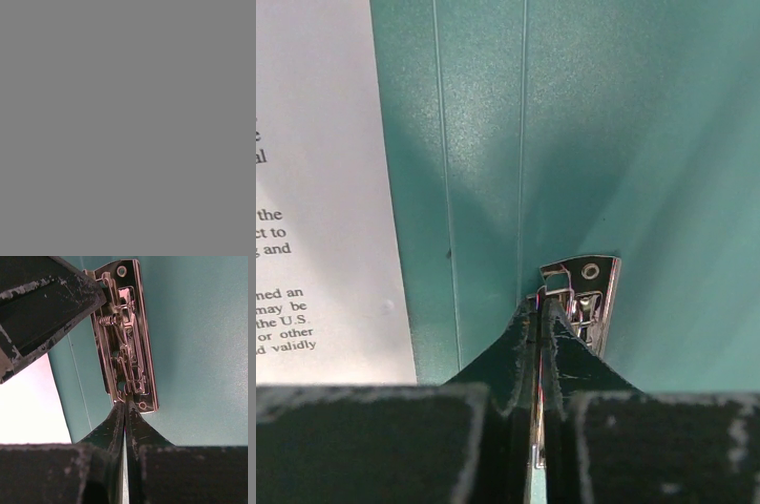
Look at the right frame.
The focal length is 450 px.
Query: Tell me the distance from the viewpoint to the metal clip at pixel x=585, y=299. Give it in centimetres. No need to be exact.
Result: 15
